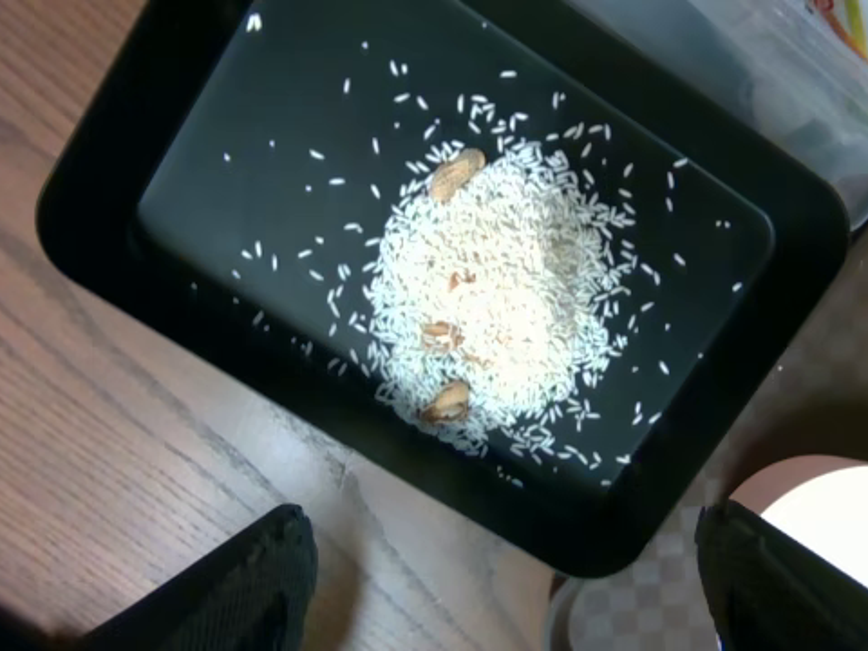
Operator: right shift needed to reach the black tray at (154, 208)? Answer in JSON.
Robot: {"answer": false}
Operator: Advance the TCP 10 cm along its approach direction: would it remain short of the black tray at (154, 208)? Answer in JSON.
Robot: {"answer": true}
